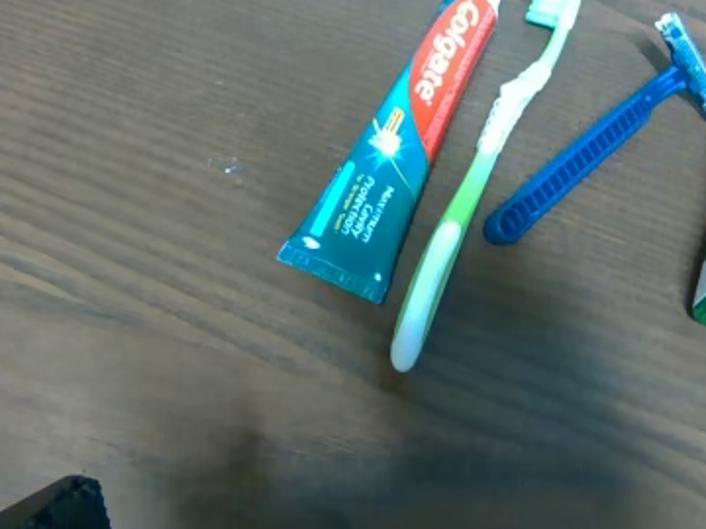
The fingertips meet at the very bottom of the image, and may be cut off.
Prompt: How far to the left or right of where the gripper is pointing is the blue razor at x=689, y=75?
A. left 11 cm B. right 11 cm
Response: B. right 11 cm

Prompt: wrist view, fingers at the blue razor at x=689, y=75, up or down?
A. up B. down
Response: A. up

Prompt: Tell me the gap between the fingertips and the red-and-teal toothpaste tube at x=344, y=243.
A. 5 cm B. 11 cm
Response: B. 11 cm

